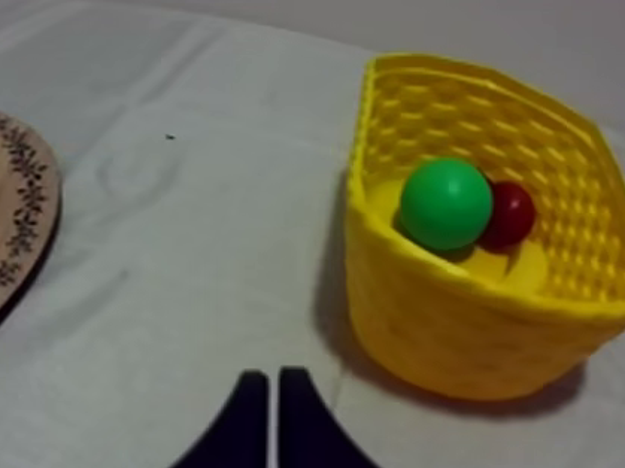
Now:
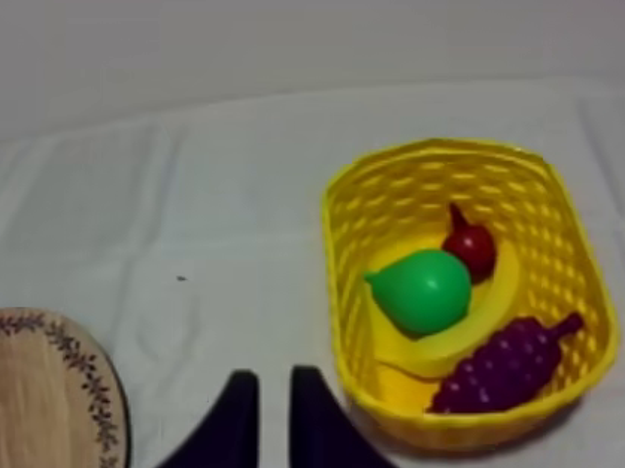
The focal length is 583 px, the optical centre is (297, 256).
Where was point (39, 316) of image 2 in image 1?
[3, 120]
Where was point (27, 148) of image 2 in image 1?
[59, 2]
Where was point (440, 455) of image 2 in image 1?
[413, 393]
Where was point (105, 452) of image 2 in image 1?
[11, 256]
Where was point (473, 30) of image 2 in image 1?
[534, 45]
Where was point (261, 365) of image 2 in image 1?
[228, 236]
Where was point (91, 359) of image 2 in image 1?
[40, 169]
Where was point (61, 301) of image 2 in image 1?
[33, 119]
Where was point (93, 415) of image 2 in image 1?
[16, 219]
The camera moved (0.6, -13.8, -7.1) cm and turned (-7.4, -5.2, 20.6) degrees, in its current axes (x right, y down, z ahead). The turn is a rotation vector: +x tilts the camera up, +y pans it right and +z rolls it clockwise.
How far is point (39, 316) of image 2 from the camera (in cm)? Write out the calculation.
In image 1: (3, 120)
Lens distortion: too large to triangulate
Depth ≈ 50.7 cm
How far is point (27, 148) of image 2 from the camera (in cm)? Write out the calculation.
In image 1: (59, 2)
Lens distortion: too large to triangulate
Depth ≈ 68.0 cm
